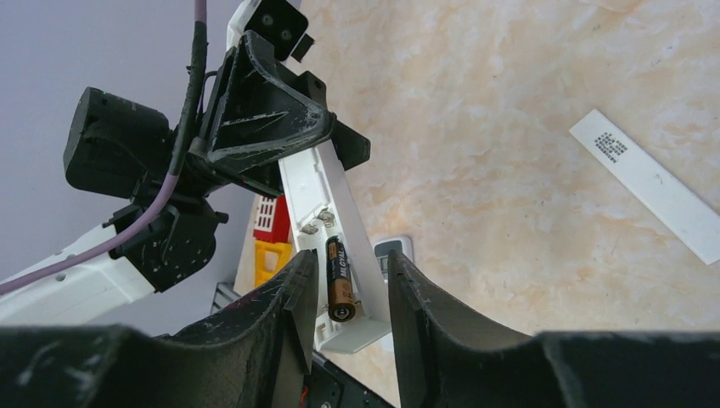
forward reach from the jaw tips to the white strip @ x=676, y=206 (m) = 0.102
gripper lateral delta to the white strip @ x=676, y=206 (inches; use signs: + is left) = -9.9
